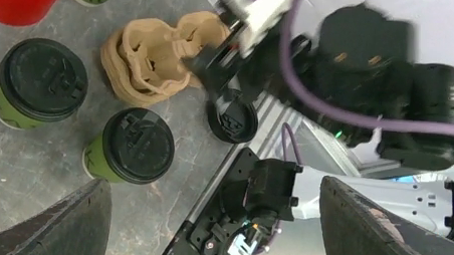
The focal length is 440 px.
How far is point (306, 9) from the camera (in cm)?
75.9
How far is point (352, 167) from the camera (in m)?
0.935
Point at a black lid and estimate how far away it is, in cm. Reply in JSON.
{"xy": [41, 69], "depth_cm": 44.7}
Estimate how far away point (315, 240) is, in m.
0.817
